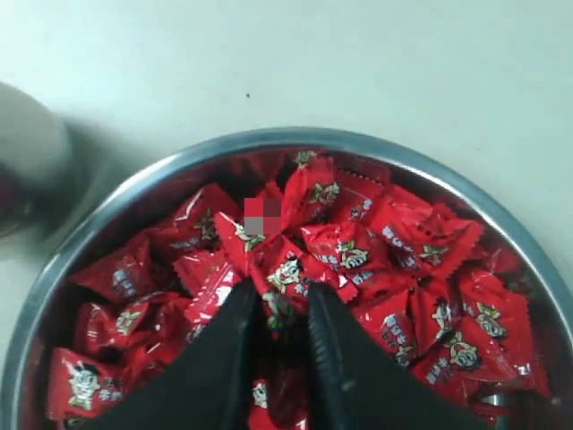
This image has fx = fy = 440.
Pixel <434, 255> is how far from the camera?
Answer: around 6.9 in
Find the depth of pixel <158, 231>.
Answer: around 7.3 in
Does the camera see pixel <147, 326> at a greater distance than pixel <14, 287>? Reply YES or NO.
Answer: NO
Estimate how far from the lens pixel <67, 413> is.
Answer: around 7.0 in
